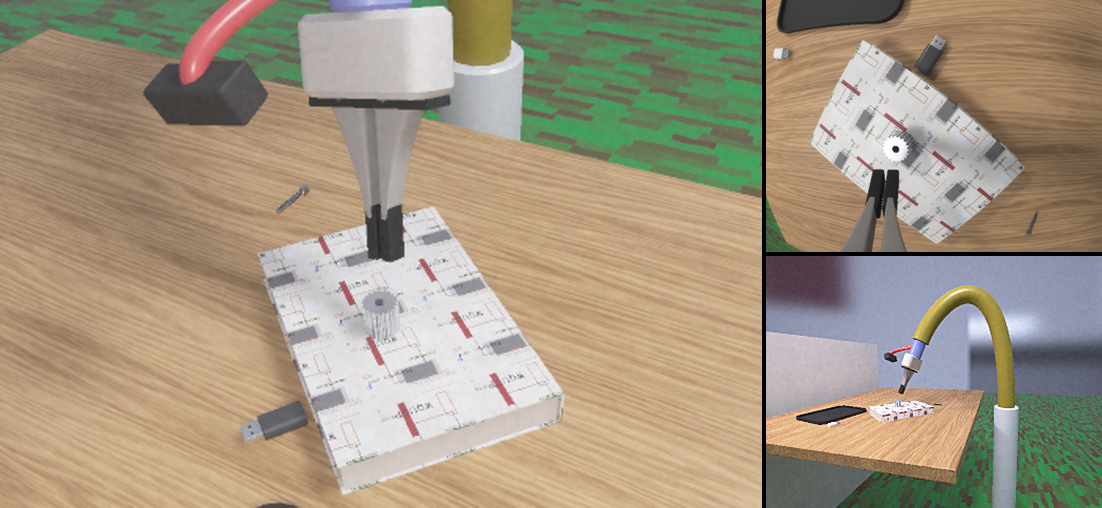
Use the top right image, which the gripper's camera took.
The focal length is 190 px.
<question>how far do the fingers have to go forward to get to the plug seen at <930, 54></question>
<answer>9 centimetres.</answer>
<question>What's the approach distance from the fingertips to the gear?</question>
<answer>The gear is 3 centimetres ahead.</answer>
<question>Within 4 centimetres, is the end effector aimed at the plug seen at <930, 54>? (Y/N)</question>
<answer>N</answer>
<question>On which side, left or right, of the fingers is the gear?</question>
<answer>Confirmed: right.</answer>
